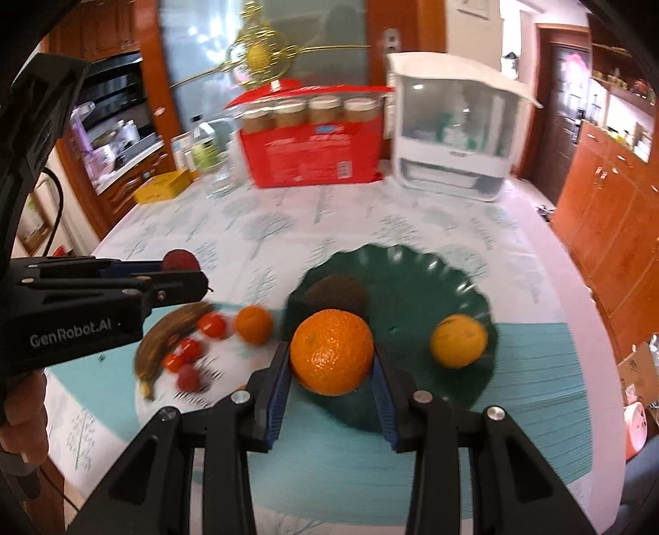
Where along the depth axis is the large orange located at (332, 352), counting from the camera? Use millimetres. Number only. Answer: 96
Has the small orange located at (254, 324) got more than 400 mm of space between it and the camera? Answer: no
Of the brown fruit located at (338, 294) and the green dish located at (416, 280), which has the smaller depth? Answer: brown fruit
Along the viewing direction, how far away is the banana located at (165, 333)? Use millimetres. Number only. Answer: 257
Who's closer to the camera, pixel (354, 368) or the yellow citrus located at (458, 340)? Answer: pixel (354, 368)
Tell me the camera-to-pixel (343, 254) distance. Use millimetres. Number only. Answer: 327
